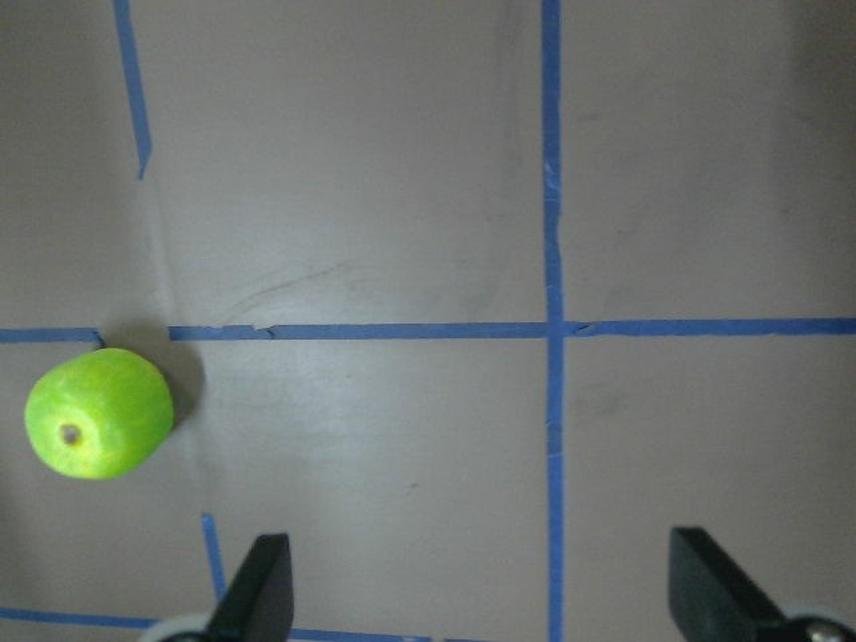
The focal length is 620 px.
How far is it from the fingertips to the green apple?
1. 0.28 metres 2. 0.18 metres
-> 1.
